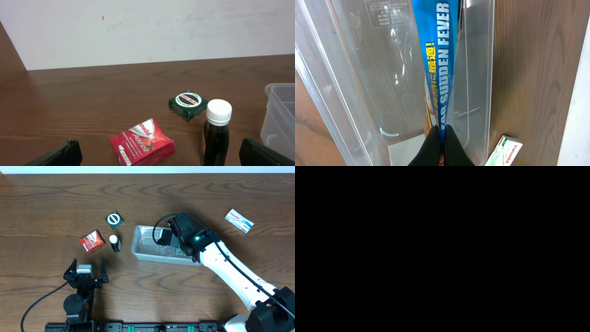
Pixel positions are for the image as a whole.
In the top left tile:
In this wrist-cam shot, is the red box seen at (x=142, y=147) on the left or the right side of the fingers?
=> left
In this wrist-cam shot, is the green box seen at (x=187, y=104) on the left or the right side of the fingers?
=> right
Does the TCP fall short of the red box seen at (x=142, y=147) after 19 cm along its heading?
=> no
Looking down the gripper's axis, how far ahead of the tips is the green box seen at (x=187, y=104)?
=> 0.234 m
